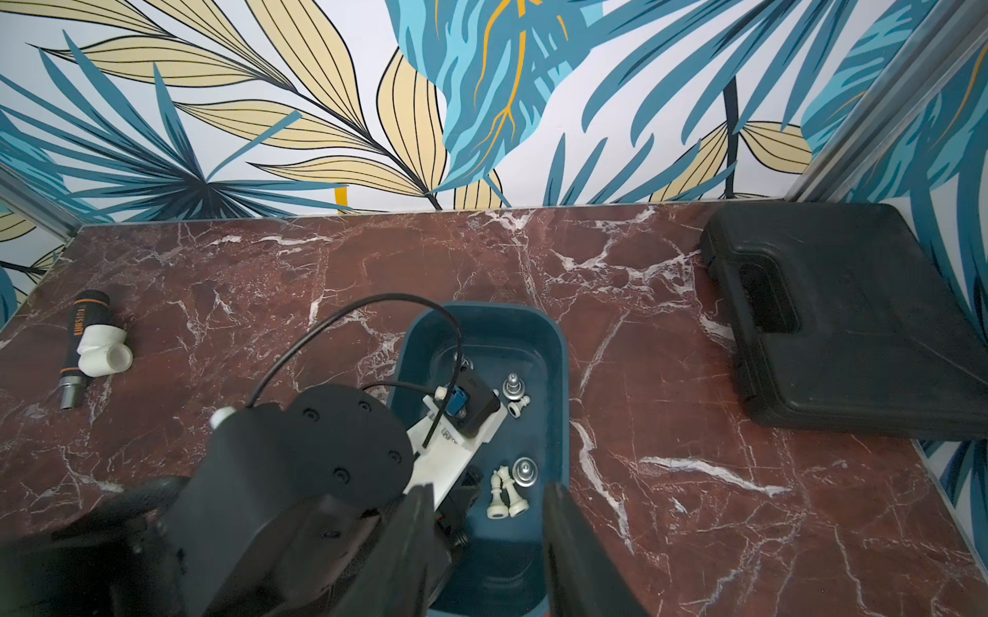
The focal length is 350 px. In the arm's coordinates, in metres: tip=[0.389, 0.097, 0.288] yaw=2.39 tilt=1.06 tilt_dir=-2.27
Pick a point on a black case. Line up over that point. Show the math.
Black case: at (862, 354)
Spot straight below the gripper: (509, 540)
Gap right in the picture ~ 0.319 m
Gap up in the picture ~ 0.131 m
Picture right, in the arm's axes = (cos(yaw), sin(yaw)) = (cos(2.39), sin(2.39)) = (-0.731, 0.683)
Picture up, in the arm's axes = (-sin(yaw), cos(yaw)) = (-0.683, -0.731)
Move = gap right * picture right + gap up * picture up = 0.319 * (-0.731, 0.683) + 0.131 * (-0.683, -0.731) = (-0.323, 0.122) m
Goal = tip + move = (0.389, 0.097) + (-0.323, 0.122) = (0.066, 0.219) m
Distance to move = sqrt((-0.323)**2 + 0.122**2) = 0.345 m
Lined up already (within 0.02 m)? 0.345 >= 0.02, so no
